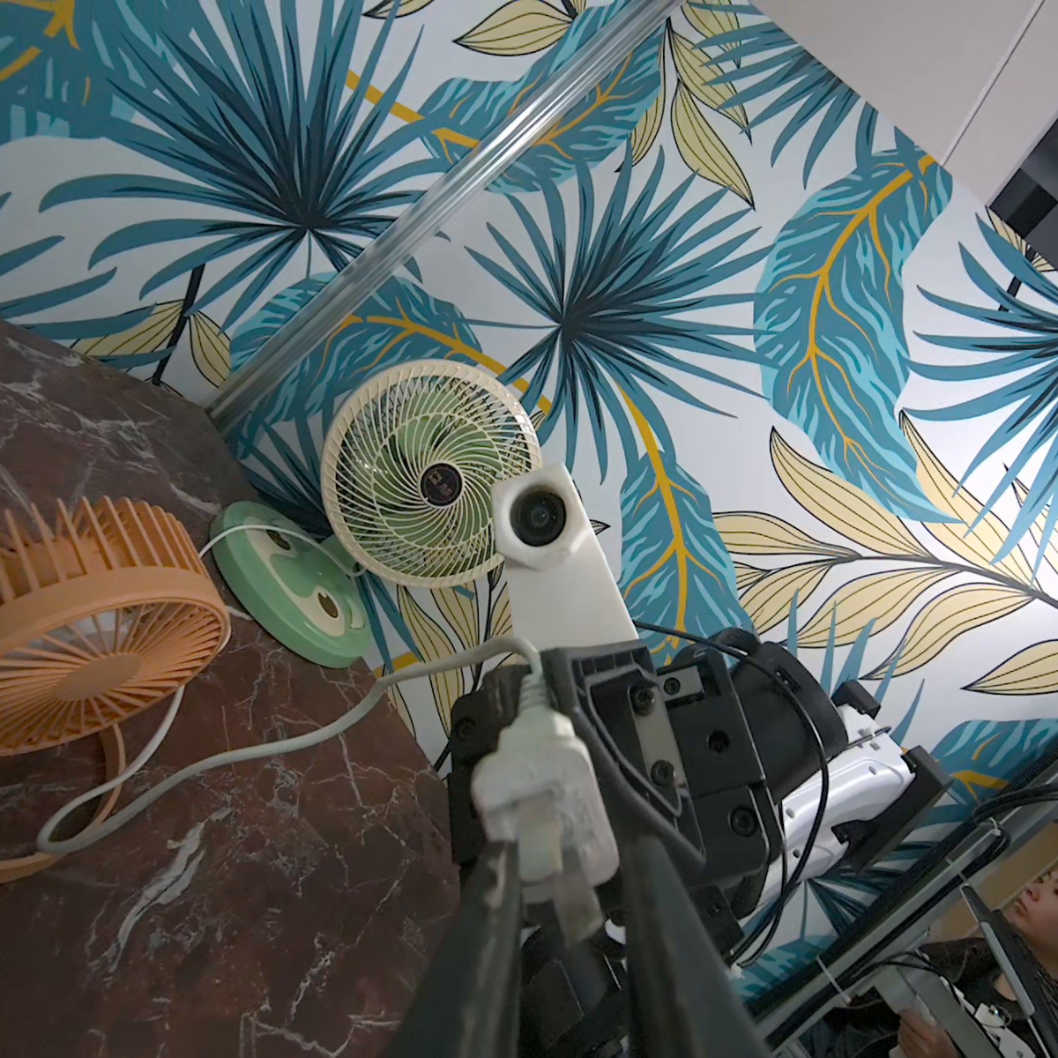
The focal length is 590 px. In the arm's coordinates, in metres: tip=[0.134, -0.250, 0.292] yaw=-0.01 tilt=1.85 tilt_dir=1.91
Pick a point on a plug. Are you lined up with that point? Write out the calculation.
Plug: pixel (546, 799)
Spot straight below the gripper: (569, 862)
Gap right in the image ≈ -0.010 m
Gap up in the image ≈ 0.000 m
Image right, in the arm's axes = (cos(yaw), sin(yaw)) = (cos(-0.01), sin(-0.01)) = (1.000, -0.010)
Image up, in the arm's axes = (-sin(yaw), cos(yaw)) = (0.010, 1.000)
Move = gap right × image right + gap up × image up = -0.010 × (1.000, -0.010) + 0.000 × (0.010, 1.000) = (-0.010, 0.000) m
Target = tip + move = (0.134, -0.250) + (-0.010, 0.000) = (0.124, -0.250) m
Distance to move = √((-0.010)² + 0.000²) = 0.010 m
Lined up (within 0.02 m)? 0.010 < 0.02, so yes
